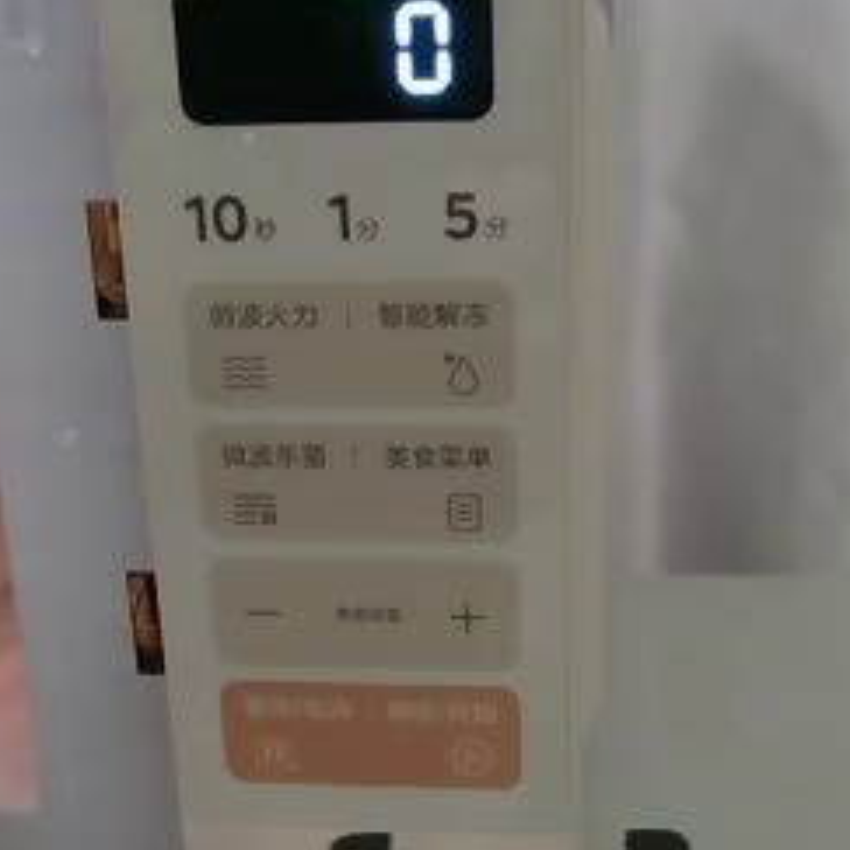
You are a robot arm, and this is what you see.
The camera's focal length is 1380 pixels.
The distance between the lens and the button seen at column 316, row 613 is 0.26 metres.
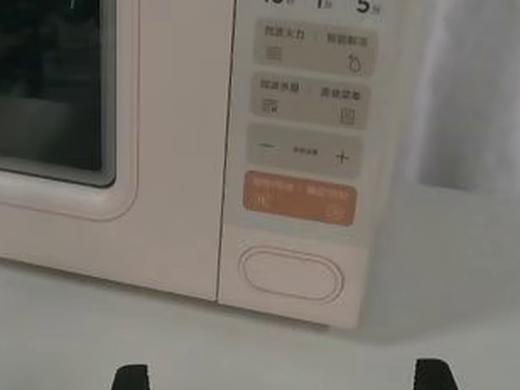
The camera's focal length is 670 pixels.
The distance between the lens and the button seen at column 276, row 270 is 0.37 metres.
